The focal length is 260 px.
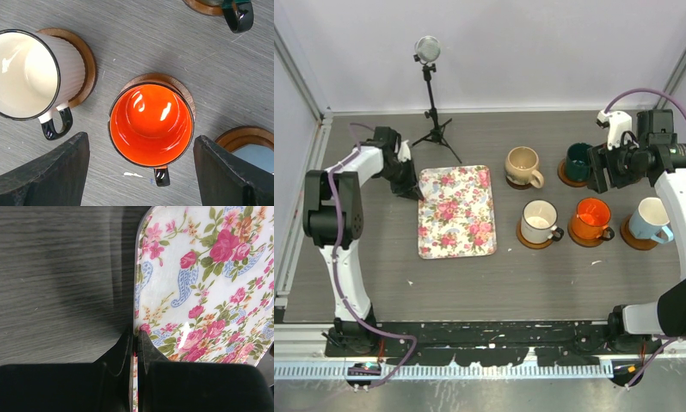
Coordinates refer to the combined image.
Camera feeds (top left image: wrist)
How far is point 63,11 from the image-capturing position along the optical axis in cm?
34.1

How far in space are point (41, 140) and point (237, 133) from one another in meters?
0.28

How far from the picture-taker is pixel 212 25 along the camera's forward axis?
0.33 metres

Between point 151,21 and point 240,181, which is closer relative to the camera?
point 240,181

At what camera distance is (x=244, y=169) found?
9.0 cm

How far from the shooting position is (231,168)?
0.292 feet

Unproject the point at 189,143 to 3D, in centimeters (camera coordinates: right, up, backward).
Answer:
(5.3, -4.1, -25.6)

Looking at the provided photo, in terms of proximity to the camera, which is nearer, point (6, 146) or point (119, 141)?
point (119, 141)

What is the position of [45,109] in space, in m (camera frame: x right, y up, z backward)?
(-0.090, -0.006, -0.256)

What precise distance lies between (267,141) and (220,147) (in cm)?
25.7

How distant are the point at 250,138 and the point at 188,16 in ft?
0.59

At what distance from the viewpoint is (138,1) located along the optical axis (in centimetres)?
32.9

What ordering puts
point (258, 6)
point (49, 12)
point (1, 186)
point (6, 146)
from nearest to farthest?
point (1, 186) < point (258, 6) < point (49, 12) < point (6, 146)

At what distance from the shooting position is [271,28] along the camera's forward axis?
318 millimetres

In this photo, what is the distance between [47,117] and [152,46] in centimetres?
15.9

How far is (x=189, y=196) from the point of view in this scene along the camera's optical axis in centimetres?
36.8

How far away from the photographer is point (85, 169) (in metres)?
0.14
